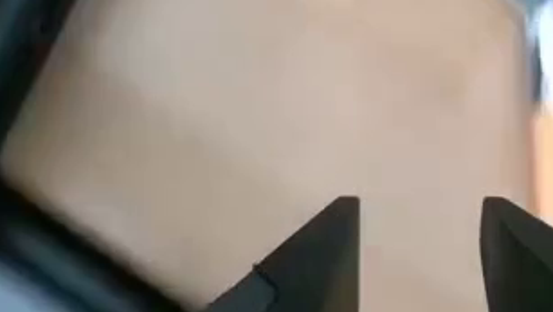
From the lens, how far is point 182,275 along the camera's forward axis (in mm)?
196

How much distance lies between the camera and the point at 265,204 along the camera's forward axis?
184 mm

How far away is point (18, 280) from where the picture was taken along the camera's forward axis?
0.685ft

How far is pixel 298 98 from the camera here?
17.6 centimetres

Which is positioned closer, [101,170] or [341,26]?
[341,26]

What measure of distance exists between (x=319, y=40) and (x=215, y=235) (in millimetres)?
70

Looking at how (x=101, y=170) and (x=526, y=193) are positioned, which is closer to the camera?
(x=526, y=193)

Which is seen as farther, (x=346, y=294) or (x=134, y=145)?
(x=134, y=145)

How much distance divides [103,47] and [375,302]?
0.389 feet

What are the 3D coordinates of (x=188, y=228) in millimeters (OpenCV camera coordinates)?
(-27, 23, 194)

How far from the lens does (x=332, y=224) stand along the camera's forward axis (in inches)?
3.43

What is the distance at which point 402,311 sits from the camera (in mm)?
173

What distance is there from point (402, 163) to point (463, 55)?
36 millimetres

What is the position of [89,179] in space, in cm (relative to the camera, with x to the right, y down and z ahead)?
(-6.1, 0.7, 20.5)

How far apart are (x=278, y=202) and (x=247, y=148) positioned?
19 millimetres

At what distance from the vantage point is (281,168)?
0.180 meters

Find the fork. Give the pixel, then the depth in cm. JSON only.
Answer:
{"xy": [537, 18], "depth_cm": 14.9}

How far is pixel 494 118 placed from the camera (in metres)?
0.157
